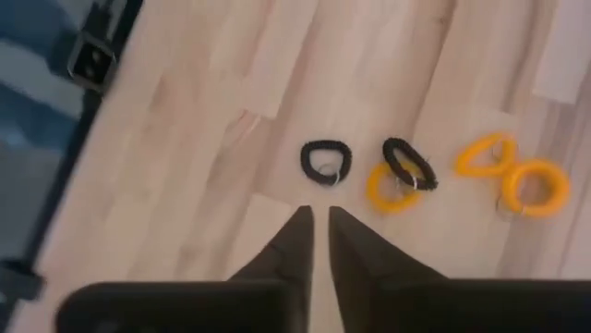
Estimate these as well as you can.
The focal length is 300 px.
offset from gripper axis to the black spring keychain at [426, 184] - Right 0.114 metres and down 0.055 metres
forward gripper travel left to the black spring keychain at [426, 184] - 0.159 metres
